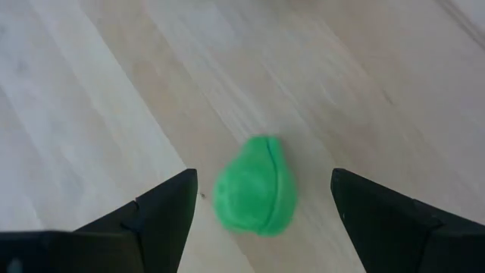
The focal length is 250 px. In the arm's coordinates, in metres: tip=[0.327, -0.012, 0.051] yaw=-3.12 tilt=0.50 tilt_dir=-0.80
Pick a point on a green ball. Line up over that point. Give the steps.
Green ball: pixel (255, 184)
Spot straight below the gripper: (280, 174)
Offset right in the picture ≈ -0.012 m
Offset up in the picture ≈ -0.005 m
Picture right, in the arm's axes = (cos(yaw), sin(yaw)) = (cos(-3.12), sin(-3.12)) = (-1.000, -0.022)
Picture up, in the arm's axes = (-sin(yaw), cos(yaw)) = (0.022, -1.000)
Move = offset right × picture right + offset up × picture up = -0.012 × (-1.000, -0.022) + (-0.005) × (0.022, -1.000) = (0.012, 0.005) m
Goal = tip + move = (0.327, -0.012) + (0.012, 0.005) = (0.339, -0.007) m
Distance to move = √(0.012² + 0.005²) = 0.013 m
Lined up before moving (within 0.02 m)? 0.013 < 0.02, so yes
